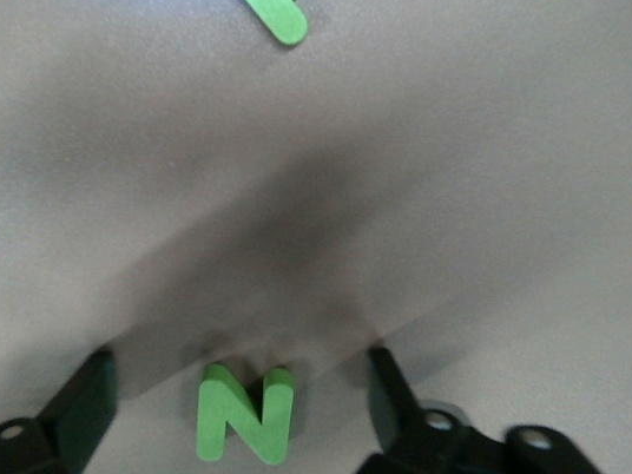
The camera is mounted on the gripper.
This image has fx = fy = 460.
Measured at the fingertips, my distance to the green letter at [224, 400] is 2.7 cm.
